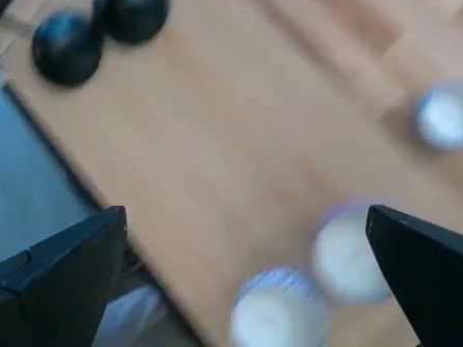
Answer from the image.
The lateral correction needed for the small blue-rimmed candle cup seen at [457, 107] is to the right.
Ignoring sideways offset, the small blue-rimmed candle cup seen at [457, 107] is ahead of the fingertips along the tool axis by 226 millimeters.
